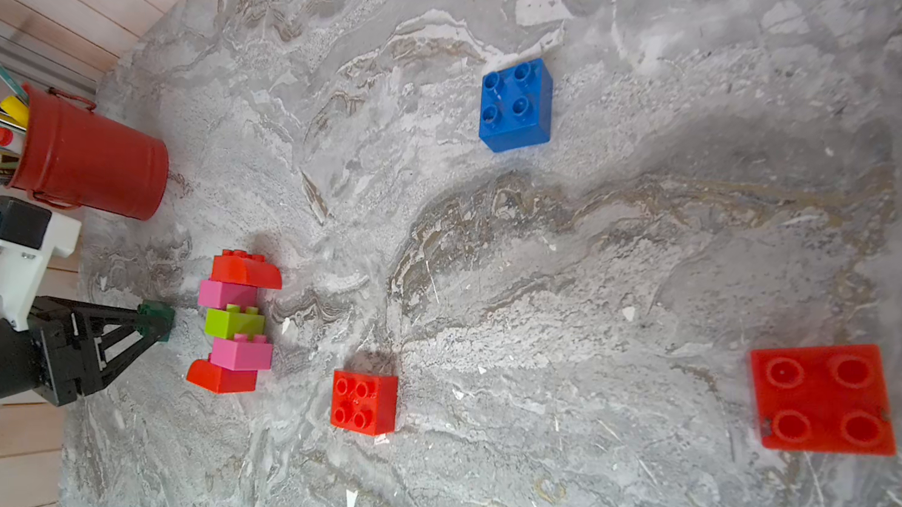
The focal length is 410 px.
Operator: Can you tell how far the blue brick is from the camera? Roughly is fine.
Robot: 21 cm
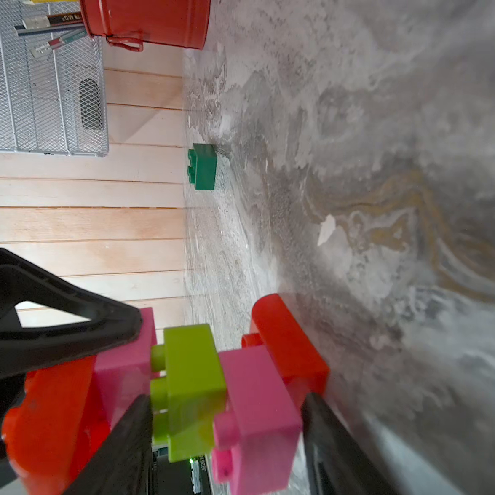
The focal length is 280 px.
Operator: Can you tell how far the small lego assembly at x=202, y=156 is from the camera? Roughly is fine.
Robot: 26 cm
